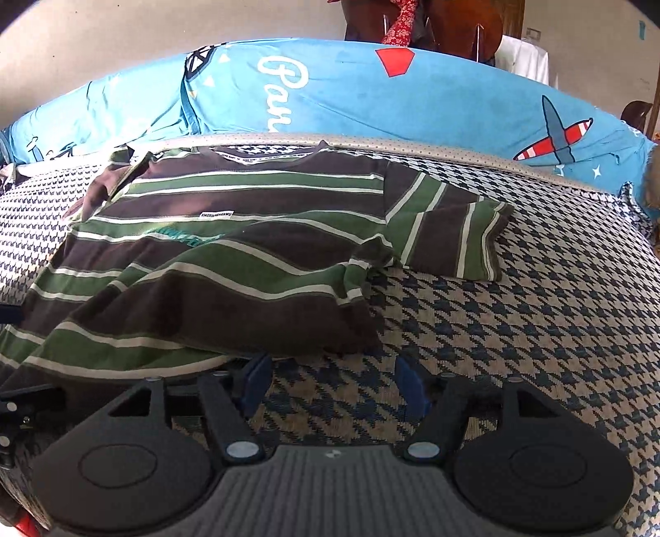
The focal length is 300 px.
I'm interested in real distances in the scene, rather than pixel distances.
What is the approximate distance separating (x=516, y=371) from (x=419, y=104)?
401mm

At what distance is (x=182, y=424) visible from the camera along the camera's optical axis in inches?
5.30

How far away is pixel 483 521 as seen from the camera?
34 mm

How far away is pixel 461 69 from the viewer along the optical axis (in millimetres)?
361

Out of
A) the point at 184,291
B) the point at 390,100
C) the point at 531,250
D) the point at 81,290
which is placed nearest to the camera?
the point at 184,291

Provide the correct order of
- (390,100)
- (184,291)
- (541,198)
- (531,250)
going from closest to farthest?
(184,291), (531,250), (541,198), (390,100)

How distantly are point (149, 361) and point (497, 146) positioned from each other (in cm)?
52.9

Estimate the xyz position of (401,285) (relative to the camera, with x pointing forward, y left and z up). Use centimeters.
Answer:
(23.4, -5.4, 0.0)

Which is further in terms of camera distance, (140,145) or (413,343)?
(140,145)

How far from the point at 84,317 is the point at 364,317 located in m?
0.198

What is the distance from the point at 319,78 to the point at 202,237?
1.029 feet

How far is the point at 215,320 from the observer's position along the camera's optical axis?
0.178 m

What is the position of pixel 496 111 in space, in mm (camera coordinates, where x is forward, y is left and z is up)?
(382, -265, 278)

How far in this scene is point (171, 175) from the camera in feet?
1.117

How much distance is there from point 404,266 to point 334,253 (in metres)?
0.058

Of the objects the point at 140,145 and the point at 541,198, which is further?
the point at 140,145

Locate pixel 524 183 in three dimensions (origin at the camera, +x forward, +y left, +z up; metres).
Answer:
(0.379, -0.291, 0.154)

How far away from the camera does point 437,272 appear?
9.47 inches

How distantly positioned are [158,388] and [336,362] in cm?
12.1

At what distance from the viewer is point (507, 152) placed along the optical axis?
410 millimetres

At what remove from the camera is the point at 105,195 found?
1.013ft

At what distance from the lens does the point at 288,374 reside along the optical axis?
0.176 meters

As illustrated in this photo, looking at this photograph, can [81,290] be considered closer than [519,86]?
Yes
